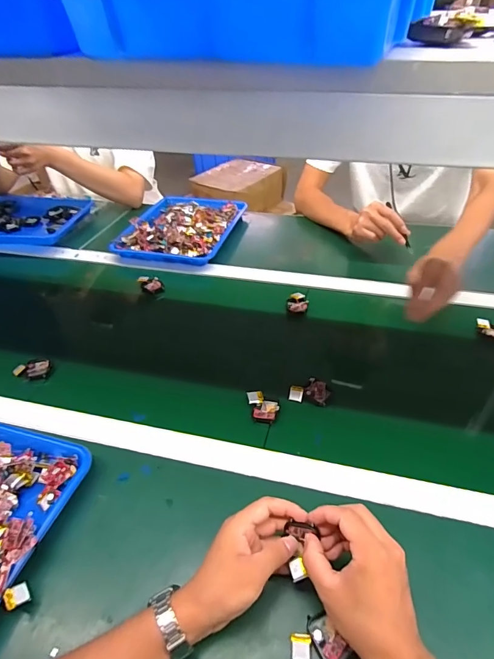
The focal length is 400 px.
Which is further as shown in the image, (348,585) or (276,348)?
(276,348)

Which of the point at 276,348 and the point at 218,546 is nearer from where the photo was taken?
the point at 218,546

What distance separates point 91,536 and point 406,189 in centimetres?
96.4

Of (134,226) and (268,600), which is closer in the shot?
(268,600)

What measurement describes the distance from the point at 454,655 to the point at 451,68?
0.477 m

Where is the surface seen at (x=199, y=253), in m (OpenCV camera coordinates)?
(-0.101, -0.160, 0.878)

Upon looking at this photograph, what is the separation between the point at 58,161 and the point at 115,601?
928 mm

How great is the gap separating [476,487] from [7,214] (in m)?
1.178

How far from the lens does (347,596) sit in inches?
11.98

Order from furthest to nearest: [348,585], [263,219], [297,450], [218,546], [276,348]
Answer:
[276,348]
[263,219]
[297,450]
[218,546]
[348,585]

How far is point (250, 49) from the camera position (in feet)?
0.812

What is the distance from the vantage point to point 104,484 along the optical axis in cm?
47.9

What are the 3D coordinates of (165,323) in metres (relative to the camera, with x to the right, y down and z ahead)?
(-0.260, -0.015, 1.278)

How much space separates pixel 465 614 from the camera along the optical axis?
1.220 feet

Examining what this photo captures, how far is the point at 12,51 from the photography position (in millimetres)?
289

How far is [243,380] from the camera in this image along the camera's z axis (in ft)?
4.402

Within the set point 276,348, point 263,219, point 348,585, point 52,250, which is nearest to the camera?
point 348,585

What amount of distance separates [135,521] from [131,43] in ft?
1.458

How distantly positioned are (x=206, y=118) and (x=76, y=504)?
430 mm

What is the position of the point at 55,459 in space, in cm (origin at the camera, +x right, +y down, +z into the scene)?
(-24.1, 16.5, 49.4)

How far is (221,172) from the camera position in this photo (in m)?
2.497

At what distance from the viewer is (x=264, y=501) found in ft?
1.254

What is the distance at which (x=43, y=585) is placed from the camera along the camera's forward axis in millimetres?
399
